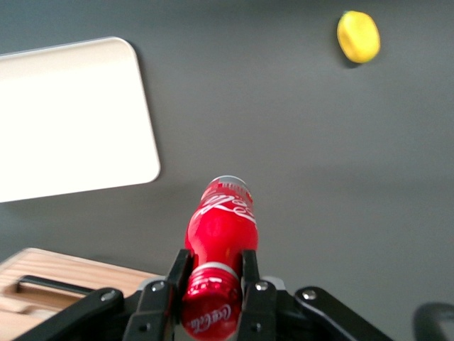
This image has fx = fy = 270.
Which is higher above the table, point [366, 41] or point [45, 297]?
point [45, 297]
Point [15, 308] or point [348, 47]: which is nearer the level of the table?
point [348, 47]
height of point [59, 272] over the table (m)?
0.050
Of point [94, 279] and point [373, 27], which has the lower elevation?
point [373, 27]
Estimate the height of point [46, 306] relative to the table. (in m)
0.132
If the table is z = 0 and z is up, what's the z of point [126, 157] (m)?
0.000
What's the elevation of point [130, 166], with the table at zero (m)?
0.000
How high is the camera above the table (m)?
0.517
